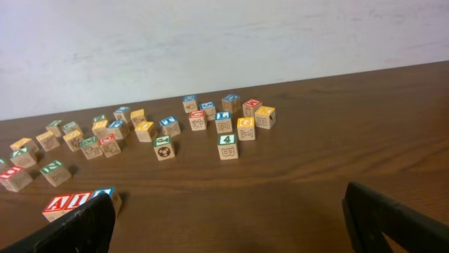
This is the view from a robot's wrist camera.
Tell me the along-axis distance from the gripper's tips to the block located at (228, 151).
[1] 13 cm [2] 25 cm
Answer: [2] 25 cm
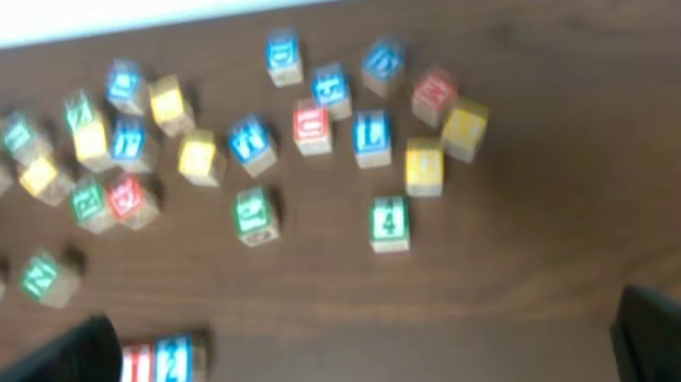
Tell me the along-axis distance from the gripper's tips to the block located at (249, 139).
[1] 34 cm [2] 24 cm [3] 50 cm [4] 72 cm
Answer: [1] 34 cm
